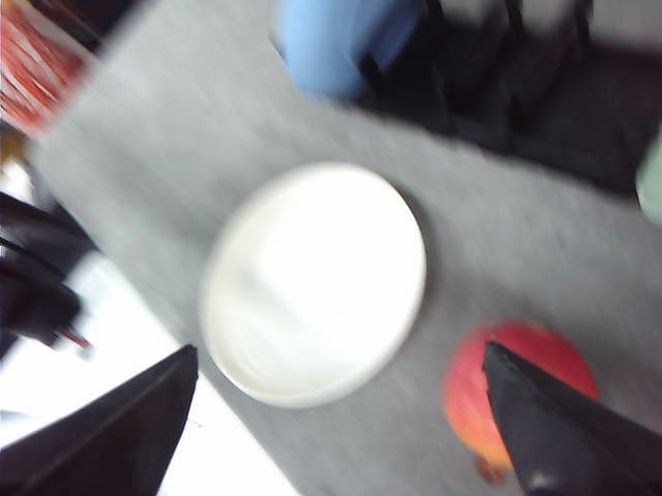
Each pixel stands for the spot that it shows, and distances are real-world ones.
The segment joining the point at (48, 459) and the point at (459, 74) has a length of 363 millimeters.
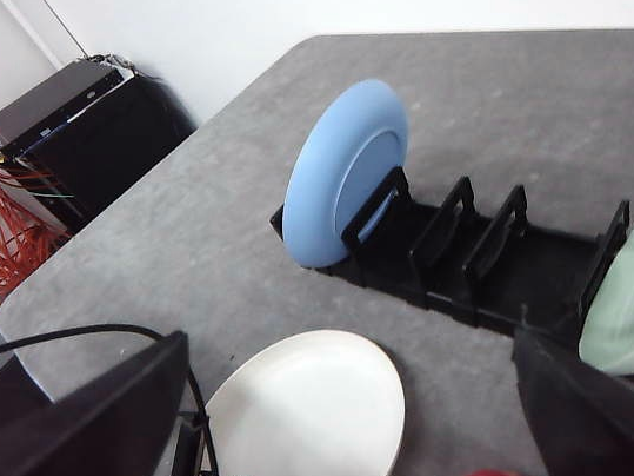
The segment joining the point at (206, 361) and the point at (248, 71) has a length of 982 millimeters.
